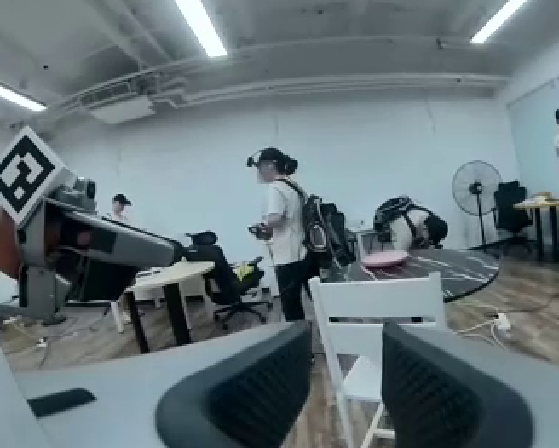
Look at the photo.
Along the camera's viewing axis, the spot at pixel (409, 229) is 2.1 metres out.
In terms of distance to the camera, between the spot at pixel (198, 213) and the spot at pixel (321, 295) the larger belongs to the spot at pixel (198, 213).
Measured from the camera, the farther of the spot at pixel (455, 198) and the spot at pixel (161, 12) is the spot at pixel (455, 198).
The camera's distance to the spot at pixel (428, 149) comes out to 3.3 metres.
